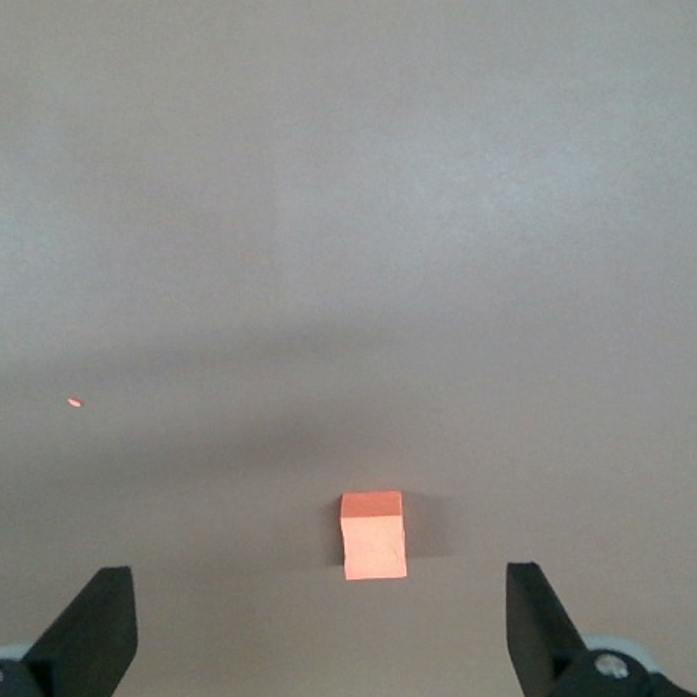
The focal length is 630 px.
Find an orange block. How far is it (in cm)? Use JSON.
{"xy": [372, 534], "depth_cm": 58.8}
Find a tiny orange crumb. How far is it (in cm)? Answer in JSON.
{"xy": [75, 402], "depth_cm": 64.9}
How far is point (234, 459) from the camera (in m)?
0.650
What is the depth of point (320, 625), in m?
0.674
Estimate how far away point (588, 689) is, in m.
0.103
